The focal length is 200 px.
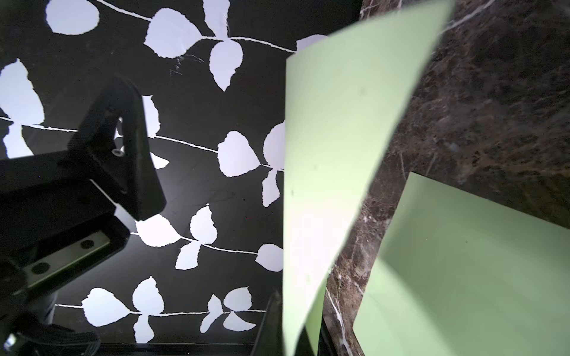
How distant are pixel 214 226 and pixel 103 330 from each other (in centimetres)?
38.2

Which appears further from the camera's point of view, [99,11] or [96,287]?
[96,287]

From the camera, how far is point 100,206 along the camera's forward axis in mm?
126

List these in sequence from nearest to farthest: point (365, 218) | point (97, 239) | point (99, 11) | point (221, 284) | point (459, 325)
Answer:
1. point (97, 239)
2. point (459, 325)
3. point (365, 218)
4. point (99, 11)
5. point (221, 284)

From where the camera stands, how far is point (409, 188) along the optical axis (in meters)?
0.215

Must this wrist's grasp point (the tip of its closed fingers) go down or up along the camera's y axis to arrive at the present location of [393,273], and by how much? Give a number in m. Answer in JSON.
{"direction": "down", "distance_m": 0.041}

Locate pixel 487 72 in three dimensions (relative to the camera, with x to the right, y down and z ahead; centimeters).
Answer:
(16.3, -8.2, 15.8)

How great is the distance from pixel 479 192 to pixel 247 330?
2.053 ft

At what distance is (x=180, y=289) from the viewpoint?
0.514m

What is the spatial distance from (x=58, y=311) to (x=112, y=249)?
0.611m

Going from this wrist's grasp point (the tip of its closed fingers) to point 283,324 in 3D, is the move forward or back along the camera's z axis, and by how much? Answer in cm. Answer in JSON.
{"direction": "back", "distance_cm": 2.3}

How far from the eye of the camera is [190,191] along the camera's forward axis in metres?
0.462

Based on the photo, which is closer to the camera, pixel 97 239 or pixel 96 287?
pixel 97 239

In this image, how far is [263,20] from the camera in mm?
406

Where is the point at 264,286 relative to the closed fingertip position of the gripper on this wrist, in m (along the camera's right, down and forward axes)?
(-0.047, 0.216, 0.455)

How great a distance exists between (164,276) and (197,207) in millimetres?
192

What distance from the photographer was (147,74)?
396 mm

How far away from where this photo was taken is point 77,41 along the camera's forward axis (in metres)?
0.365

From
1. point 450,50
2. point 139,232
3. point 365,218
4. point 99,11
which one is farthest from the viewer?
point 139,232

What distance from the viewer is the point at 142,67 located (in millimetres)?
391

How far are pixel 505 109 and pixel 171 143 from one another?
49.5cm

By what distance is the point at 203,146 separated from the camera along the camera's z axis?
1.458 feet

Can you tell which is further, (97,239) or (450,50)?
(450,50)

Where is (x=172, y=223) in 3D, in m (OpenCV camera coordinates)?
(-0.257, 0.089, 0.472)

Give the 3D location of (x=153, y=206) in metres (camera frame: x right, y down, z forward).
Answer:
(-0.088, 0.015, 0.137)

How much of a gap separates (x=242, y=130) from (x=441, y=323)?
0.421m

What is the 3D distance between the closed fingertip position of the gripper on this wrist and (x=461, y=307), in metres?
0.151
